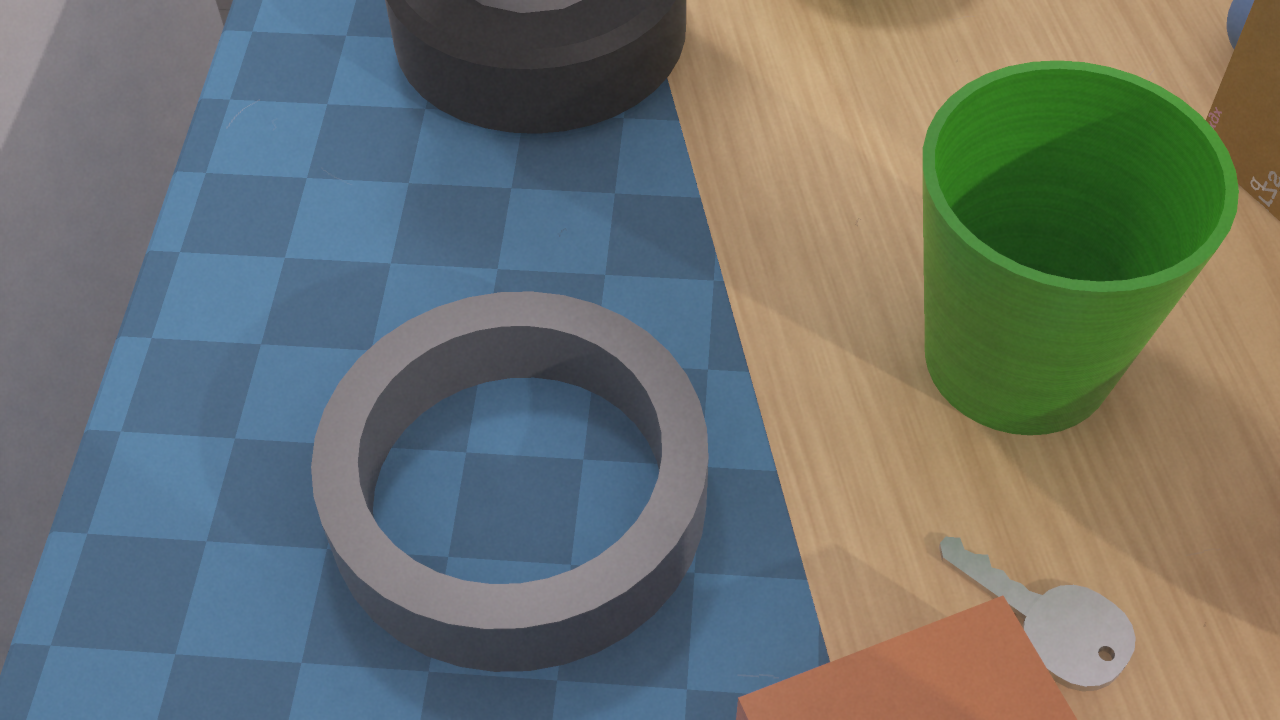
Q1. In the actual world, the cup at (1066, 212) is how far from the key at (1056, 621)?
A1. 11.1 cm

Q2. State how much farther from the camera the point at (110, 49) is than the point at (194, 469).
A2. 23.3 cm

Q3. Along the viewing direction, how far away is the cup at (1066, 212)?
A3. 41.2 cm

Q4. Between the point at (1205, 137) and the point at (1254, 150), how far is it?
A4. 9.1 cm

Q5. Find the depth of the key at (1056, 621).
A5. 37.4 cm

Q6. How far are the point at (194, 469) and the point at (1097, 686) from each other?
A6. 23.7 cm

